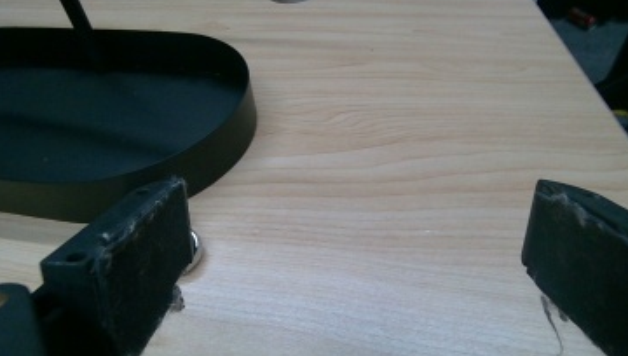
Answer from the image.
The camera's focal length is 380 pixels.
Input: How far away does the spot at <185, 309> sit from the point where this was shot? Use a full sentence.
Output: The z-distance from the camera to the spot at <185, 309> is 15.6 centimeters.
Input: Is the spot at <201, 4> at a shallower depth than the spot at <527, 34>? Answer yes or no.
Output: no
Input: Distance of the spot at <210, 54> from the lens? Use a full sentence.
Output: The distance from the camera to the spot at <210, 54> is 27.9 centimeters.
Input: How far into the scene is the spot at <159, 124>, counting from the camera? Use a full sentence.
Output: The camera sees the spot at <159, 124> at a depth of 25.1 centimeters.
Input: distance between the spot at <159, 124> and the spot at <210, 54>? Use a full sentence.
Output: The spot at <159, 124> and the spot at <210, 54> are 6.7 centimeters apart.
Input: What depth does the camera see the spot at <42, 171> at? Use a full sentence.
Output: The image puts the spot at <42, 171> at a depth of 22.5 centimeters.
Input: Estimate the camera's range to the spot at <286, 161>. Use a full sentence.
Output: From the lens, the spot at <286, 161> is about 21.9 centimeters away.
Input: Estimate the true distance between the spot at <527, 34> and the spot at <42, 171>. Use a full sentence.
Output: The spot at <42, 171> lies at a distance from the spot at <527, 34> of about 37.7 centimeters.
